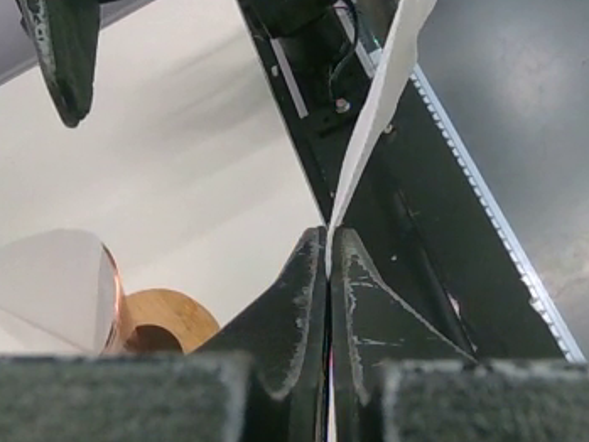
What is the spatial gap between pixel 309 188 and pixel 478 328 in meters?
0.21

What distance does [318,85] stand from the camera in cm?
66.3

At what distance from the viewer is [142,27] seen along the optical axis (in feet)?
2.71

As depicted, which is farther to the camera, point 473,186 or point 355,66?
point 355,66

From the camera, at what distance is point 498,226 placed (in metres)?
0.53

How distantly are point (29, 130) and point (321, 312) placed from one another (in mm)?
800

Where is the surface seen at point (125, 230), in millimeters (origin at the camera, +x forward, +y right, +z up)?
(689, -171, -8)

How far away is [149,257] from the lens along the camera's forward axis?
66.1 centimetres

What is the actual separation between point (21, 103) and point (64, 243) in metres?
0.56

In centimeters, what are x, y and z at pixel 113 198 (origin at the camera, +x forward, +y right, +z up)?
(71.5, -19.1, 2.6)

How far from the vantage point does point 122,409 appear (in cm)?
3.5

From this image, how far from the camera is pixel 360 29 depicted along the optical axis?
2.180ft

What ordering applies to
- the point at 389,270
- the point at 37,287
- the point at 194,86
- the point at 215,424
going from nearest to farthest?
the point at 215,424
the point at 37,287
the point at 389,270
the point at 194,86

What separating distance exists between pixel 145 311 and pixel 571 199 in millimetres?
337

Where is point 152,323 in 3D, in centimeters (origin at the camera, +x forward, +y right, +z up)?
(44.8, -9.3, -6.6)

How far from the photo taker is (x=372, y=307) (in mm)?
101

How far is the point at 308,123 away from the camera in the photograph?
65.5cm

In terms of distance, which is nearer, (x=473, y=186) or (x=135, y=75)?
(x=473, y=186)

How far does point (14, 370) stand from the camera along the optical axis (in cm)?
3.7

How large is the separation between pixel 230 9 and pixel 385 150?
12.00 inches

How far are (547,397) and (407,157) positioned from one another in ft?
1.87

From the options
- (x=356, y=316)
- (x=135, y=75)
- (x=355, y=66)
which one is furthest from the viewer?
(x=135, y=75)
